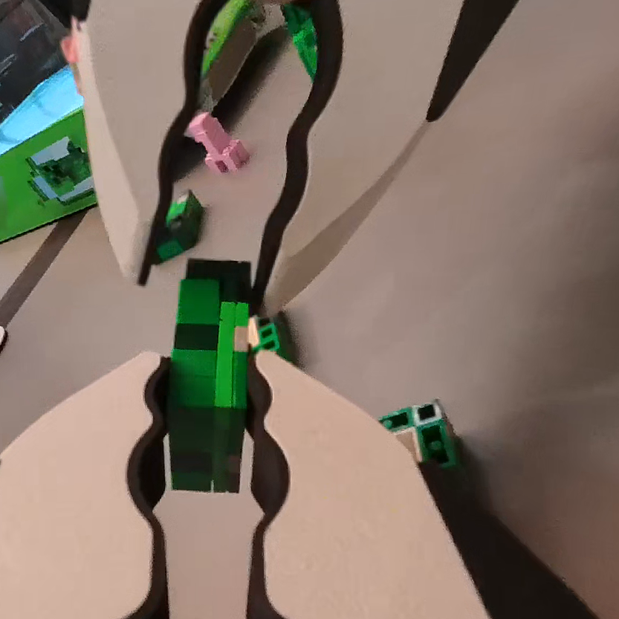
Which has the larger depth value, the spot at (10, 394) or the spot at (563, 437)? Format: JSON

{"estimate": "spot at (10, 394)"}

Is the spot at (84, 545) farther from the camera than the spot at (380, 105), or is it the other way around? Format: JSON

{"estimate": "spot at (380, 105)"}

Find the depth of the spot at (487, 481). In inches, please. Format: JSON

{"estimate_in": 7.1}

Find the depth of the spot at (598, 537). In inches, please. Format: JSON

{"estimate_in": 6.2}

Give the depth of the spot at (533, 88) relative to the camera. In inches, please. Format: JSON

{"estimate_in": 13.0}

